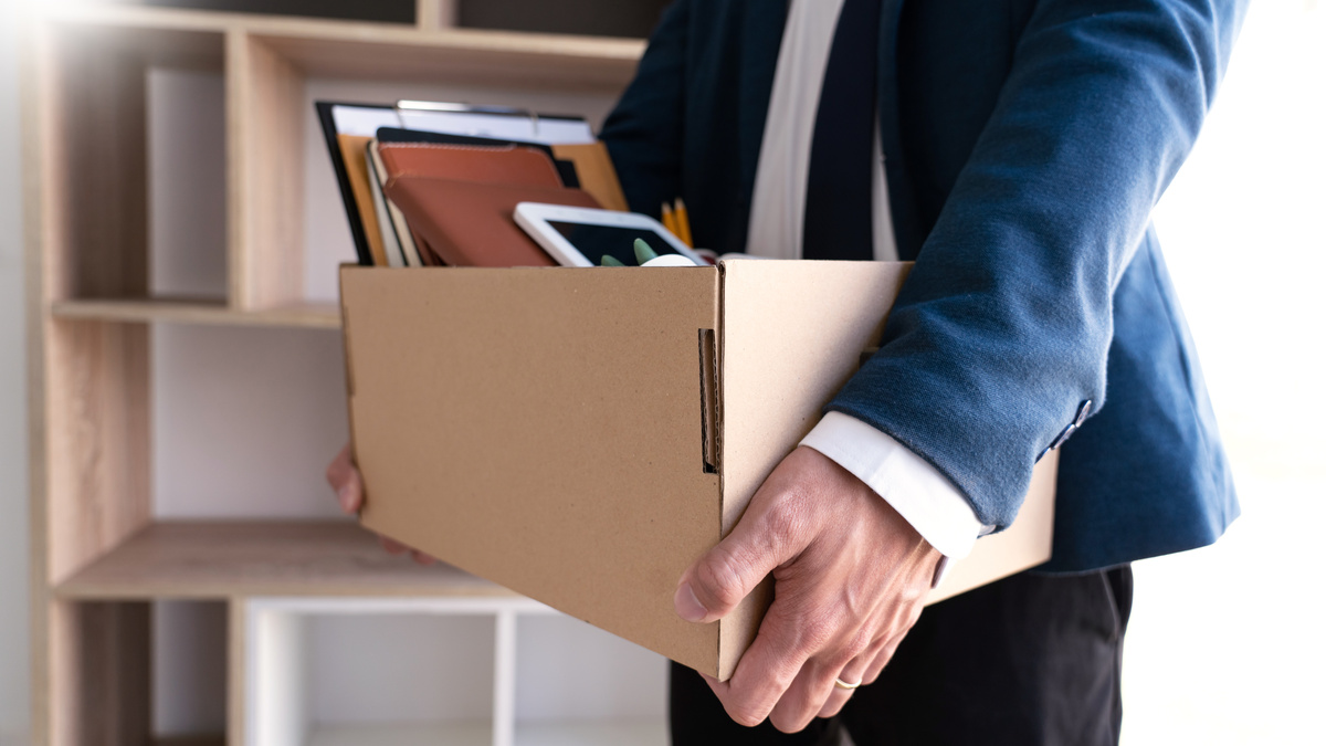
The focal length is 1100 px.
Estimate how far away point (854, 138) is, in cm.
79.5
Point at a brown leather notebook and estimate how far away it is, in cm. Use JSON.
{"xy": [476, 218], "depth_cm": 72.8}
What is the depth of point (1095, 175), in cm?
59.3
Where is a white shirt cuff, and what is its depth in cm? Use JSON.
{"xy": [901, 482], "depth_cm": 54.6}
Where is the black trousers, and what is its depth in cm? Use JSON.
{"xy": [972, 674], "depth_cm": 79.9}
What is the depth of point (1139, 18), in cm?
63.3
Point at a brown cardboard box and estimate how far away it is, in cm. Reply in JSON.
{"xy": [611, 424], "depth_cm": 58.7}
